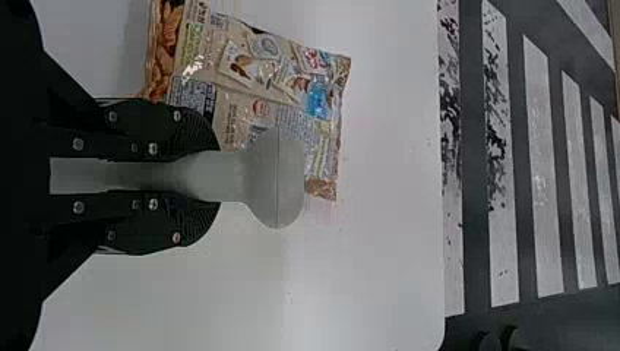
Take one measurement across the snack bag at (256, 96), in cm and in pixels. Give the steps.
True span ≈ 19.5 cm
Endpoints: (147, 52), (340, 130)
Span in pixels = sqrt((340 - 147)^2 + (130 - 52)^2) = 208 px
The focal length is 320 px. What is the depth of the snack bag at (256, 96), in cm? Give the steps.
Distance from the camera = focal length * true span / span in pixels = 320 * 19.5 / 208 = 30.0 cm
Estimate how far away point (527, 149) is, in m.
2.60
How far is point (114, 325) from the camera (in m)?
0.25
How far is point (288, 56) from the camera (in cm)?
31.4
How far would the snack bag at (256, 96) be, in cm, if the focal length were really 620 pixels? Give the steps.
Distance from the camera = focal length * true span / span in pixels = 620 * 19.5 / 208 = 58.1 cm
